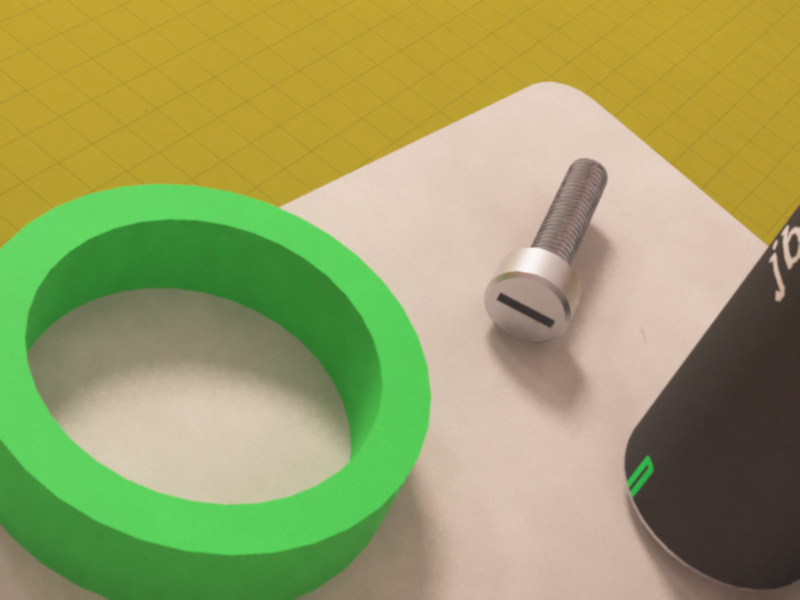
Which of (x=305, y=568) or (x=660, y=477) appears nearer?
(x=305, y=568)

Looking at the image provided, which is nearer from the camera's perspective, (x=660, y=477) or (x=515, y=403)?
(x=660, y=477)

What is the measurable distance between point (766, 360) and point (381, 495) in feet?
0.27

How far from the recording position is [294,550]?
0.873 ft

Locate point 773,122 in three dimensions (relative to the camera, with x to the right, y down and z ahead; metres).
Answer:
(0.126, -0.060, 0.464)

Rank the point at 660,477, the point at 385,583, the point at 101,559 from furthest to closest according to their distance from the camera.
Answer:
the point at 660,477 → the point at 385,583 → the point at 101,559

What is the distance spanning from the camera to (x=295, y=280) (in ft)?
1.06

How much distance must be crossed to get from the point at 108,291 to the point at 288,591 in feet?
0.28

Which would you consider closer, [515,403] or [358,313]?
[358,313]

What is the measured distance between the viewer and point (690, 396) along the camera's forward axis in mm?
306

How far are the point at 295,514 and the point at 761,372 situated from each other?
10.0 centimetres

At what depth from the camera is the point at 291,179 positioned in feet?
1.21

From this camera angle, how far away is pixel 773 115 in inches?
18.38

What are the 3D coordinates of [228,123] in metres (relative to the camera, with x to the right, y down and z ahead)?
(-0.047, -0.048, 0.377)

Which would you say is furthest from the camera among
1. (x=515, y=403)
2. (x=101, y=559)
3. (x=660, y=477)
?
(x=515, y=403)

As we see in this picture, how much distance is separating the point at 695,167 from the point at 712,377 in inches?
5.84

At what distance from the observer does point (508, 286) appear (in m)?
0.34

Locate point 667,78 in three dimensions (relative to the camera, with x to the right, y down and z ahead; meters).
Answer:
(0.089, -0.074, 0.461)

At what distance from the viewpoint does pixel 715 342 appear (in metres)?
0.30

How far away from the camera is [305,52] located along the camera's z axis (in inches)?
16.08

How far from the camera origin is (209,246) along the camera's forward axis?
32.1cm

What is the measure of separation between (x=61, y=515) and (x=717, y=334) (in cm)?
14.3

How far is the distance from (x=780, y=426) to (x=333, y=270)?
10.5 centimetres
